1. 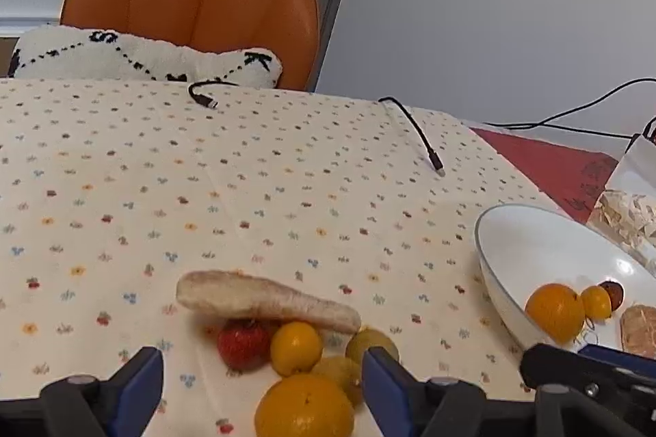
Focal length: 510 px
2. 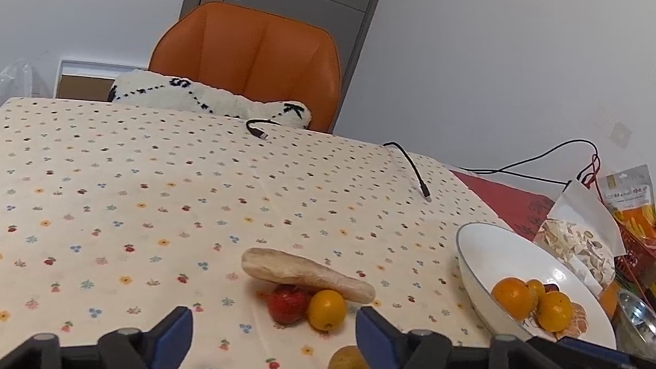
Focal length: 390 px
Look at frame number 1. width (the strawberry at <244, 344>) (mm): 24
